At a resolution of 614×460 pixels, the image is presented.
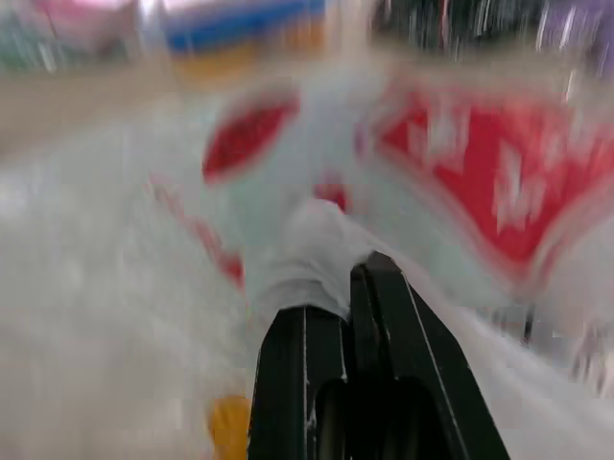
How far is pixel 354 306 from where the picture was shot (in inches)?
2.76

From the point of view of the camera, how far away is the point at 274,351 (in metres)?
0.06

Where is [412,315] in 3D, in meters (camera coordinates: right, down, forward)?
(0.019, 0.015, 0.067)

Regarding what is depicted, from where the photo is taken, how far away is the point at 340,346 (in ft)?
0.20

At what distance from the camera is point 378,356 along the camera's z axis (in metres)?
0.06

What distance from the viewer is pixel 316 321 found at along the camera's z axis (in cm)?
6.7

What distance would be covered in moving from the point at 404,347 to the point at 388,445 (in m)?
0.02

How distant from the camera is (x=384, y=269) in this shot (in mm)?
77

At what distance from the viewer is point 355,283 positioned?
7.4 cm

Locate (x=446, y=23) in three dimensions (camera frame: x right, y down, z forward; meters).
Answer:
(0.132, -0.190, 0.343)

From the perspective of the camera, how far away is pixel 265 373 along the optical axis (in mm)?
61

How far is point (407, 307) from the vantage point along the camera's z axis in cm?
6.8

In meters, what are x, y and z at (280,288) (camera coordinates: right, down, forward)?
(-0.004, 0.012, 0.076)
